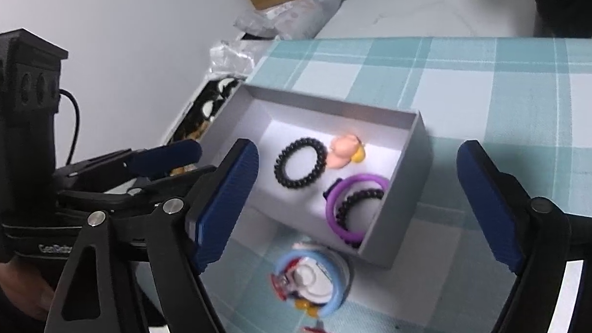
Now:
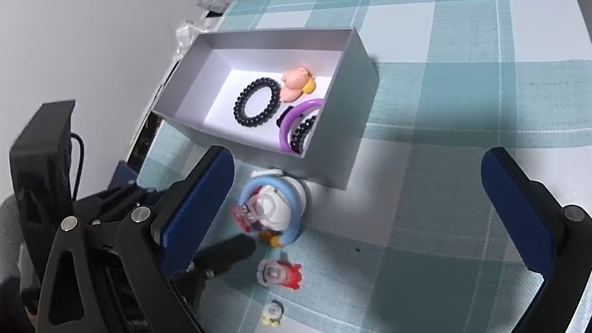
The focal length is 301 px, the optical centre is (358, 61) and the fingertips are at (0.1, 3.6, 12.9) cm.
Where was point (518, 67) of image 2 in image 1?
[574, 154]
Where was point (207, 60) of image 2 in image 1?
[247, 110]
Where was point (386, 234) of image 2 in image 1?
[427, 315]
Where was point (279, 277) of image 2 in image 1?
out of view
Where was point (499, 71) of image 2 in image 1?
[555, 156]
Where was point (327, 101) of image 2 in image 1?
[389, 193]
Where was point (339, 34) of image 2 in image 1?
[402, 115]
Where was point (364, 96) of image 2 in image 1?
[418, 176]
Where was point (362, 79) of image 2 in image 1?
[420, 161]
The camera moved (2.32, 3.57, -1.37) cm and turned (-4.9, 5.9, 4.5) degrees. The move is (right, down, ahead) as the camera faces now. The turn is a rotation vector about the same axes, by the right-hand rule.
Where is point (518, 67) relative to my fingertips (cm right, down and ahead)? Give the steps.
Match in image 1: (574, 154)
Lens distortion: too large to triangulate
Depth ≈ 20.6 cm
Right of the camera ≈ 12.1 cm
Down from the camera ≈ 0.5 cm
From the fingertips = (right, down, depth) − fingertips = (12.1, 0.5, 20.6) − (0.1, 3.6, 12.9) = (12.0, -3.1, 7.7) cm
Is that point where the fingertips would close? no
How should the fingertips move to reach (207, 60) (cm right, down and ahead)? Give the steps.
Match in image 1: (247, 110)
Lens distortion: too large to triangulate
Depth ≈ 28.5 cm
Right of the camera ≈ -15.8 cm
Down from the camera ≈ -0.1 cm
From the fingertips = (right, down, depth) − fingertips = (-15.8, -0.1, 28.5) − (0.1, 3.6, 12.9) = (-15.9, -3.7, 15.6) cm
Is that point where the fingertips would close? no
